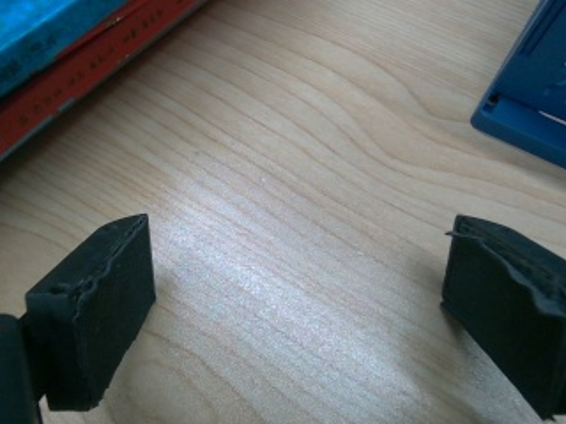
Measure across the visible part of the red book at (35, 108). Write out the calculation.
Physical span: about 1.3 cm
Endpoints: (20, 89), (46, 122)
Span in the image = sqrt((46 - 20)^2 + (122 - 89)^2) = 42 px
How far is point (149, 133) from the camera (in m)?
0.133
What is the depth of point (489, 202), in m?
0.121
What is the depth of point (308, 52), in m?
0.152
